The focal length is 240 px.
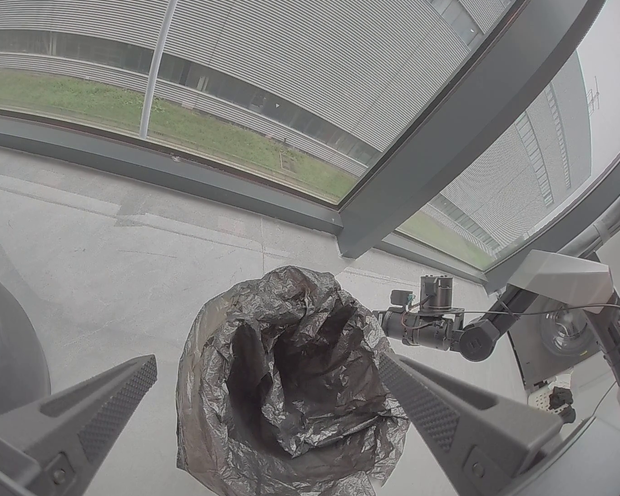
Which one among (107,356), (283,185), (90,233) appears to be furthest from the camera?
(283,185)

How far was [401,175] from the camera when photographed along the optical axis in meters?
0.597

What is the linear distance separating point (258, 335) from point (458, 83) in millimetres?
691

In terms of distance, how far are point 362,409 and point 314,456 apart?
0.080 m

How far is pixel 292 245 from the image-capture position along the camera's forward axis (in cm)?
63.8

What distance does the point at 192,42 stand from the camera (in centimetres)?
32.4

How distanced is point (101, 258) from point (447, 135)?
77.7cm

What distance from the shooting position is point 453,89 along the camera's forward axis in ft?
1.571

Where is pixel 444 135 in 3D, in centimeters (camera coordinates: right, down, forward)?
(32.7, -26.0, 50.1)

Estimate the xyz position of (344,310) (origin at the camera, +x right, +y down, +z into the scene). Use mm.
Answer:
(41, 71, 270)

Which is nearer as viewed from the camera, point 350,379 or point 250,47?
point 350,379

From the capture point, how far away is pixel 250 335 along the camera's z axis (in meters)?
0.186

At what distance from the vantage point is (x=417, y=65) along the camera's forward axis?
44.8 cm

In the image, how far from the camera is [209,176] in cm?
53.6

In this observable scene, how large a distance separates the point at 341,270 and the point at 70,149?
780 mm

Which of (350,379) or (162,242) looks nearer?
(350,379)

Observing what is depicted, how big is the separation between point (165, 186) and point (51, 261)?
1.012 ft

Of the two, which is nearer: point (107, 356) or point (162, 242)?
point (107, 356)

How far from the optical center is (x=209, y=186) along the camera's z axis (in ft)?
1.725

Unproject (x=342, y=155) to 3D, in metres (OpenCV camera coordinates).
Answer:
(0.094, -0.253, 0.632)

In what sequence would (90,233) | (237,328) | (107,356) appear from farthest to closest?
(90,233) → (107,356) → (237,328)

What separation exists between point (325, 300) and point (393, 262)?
73.4 cm

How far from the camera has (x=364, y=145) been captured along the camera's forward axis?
2.016ft
